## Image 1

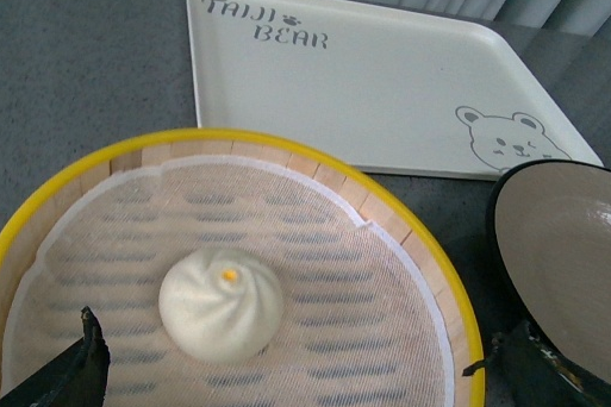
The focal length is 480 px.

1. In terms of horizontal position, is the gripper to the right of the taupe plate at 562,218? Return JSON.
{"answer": false}
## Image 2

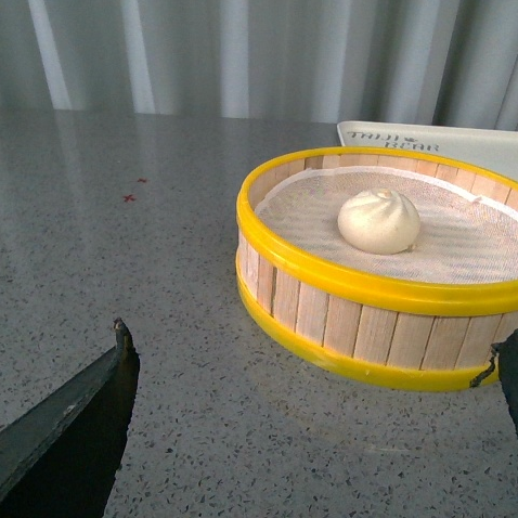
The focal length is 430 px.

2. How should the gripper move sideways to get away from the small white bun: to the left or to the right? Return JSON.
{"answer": "left"}
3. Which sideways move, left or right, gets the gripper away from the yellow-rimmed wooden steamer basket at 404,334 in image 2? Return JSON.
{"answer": "left"}
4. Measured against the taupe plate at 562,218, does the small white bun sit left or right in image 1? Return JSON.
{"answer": "left"}
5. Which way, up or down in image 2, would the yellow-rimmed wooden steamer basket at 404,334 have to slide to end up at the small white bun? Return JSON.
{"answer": "up"}
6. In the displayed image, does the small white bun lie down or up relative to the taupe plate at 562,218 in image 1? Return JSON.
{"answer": "down"}
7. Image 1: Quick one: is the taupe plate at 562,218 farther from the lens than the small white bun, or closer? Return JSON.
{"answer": "farther"}
